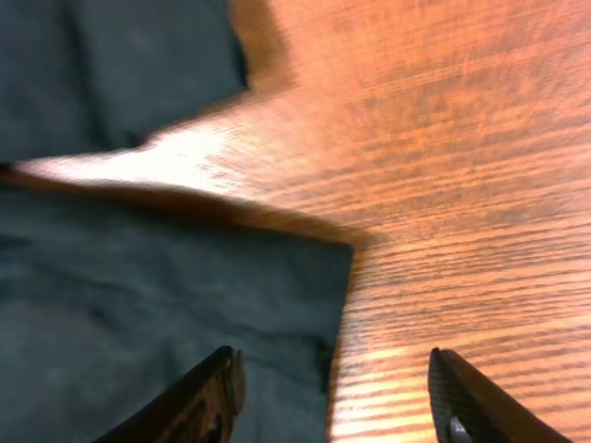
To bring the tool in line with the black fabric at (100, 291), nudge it left.
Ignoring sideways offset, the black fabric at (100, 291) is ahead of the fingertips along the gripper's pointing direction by 5.2 cm.
